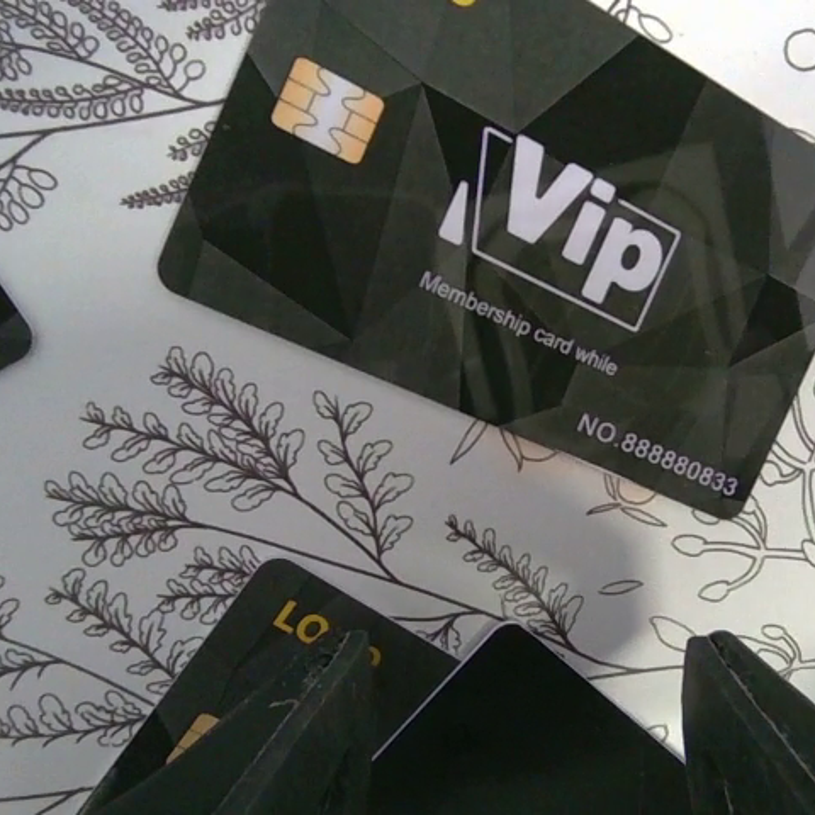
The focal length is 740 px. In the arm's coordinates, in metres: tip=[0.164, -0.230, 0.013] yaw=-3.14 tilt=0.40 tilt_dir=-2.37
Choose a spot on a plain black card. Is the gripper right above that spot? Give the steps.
Plain black card: pixel (517, 746)
Spot straight below the gripper: (513, 639)
Error right in the picture ~ 0.000 m
Error up in the picture ~ -0.017 m
Picture right, in the arm's axes = (cos(yaw), sin(yaw)) = (cos(-3.14), sin(-3.14)) = (-1.000, -0.002)
Picture up, in the arm's axes = (-sin(yaw), cos(yaw)) = (0.002, -1.000)
Move = error right * picture right + error up * picture up = 0.000 * (-1.000, -0.002) + (-0.017) * (0.002, -1.000) = (0.000, 0.017) m
Goal = tip + move = (0.164, -0.230) + (0.000, 0.017) = (0.164, -0.213) m
Distance to move = sqrt(0.000**2 + 0.017**2) = 0.017 m
Lined up (within 0.02 m)? 0.017 < 0.02, so yes
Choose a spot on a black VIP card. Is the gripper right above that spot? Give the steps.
Black VIP card: pixel (496, 211)
Spot straight below the gripper: (513, 639)
Error right in the picture ~ -0.002 m
Error up in the picture ~ 0.058 m
Picture right, in the arm's axes = (cos(yaw), sin(yaw)) = (cos(-3.14), sin(-3.14)) = (-1.000, -0.002)
Picture up, in the arm's axes = (-sin(yaw), cos(yaw)) = (0.002, -1.000)
Move = error right * picture right + error up * picture up = -0.002 * (-1.000, -0.002) + 0.058 * (0.002, -1.000) = (0.002, -0.058) m
Goal = tip + move = (0.164, -0.230) + (0.002, -0.058) = (0.166, -0.288) m
Distance to move = sqrt(0.002**2 + (-0.058)**2) = 0.058 m
Lined up (within 0.02 m)? 0.058 >= 0.02, so no
